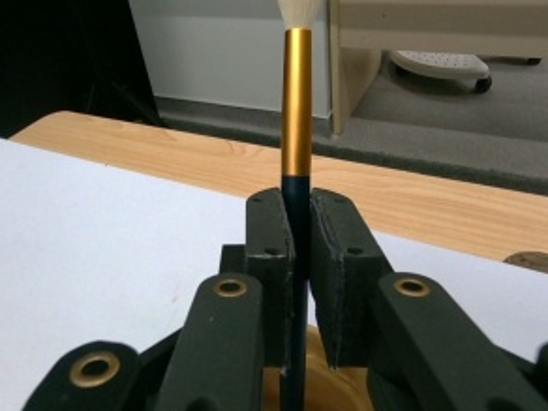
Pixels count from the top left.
> Could you tell me how far apart pixel (x=15, y=173) and the gold-ferruled brush @ (x=295, y=106) really are in cm? Tell me briefly.
approx 37.9 cm
> Which of the two, pixel (x=2, y=96) or the gold-ferruled brush @ (x=295, y=106), is further from the camera? Tell me briefly.
Farther: pixel (x=2, y=96)
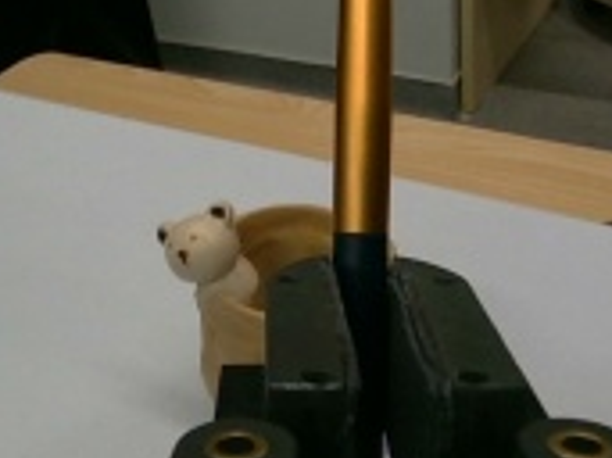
> Could you tell me how far apart pixel (x=87, y=123) and pixel (x=84, y=241) really are in cm? Tell me briefly.
approx 14.1 cm
> Which of the two, the slim black-and-gold brush @ (x=359, y=116) or pixel (x=84, y=241), is further from the camera? Tell me briefly.
Farther: pixel (x=84, y=241)
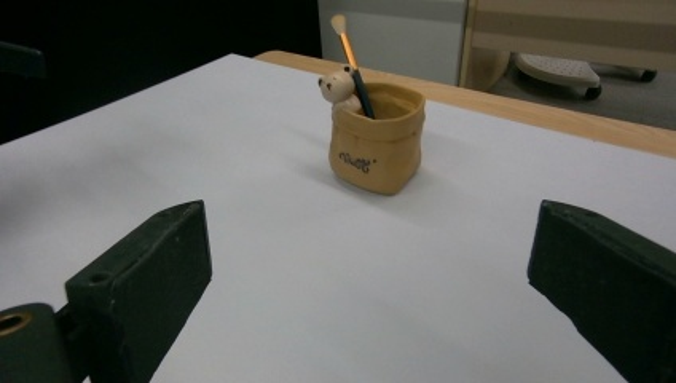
> Could you tell me how far apart the pot @ (x=378, y=144) and pixel (x=21, y=289) really are in cm? Tell me briefly.
approx 29.8 cm
> Which of the two, pixel (x=487, y=53) or the pot @ (x=378, y=144), is further from the camera? Tell me briefly.
Farther: pixel (x=487, y=53)
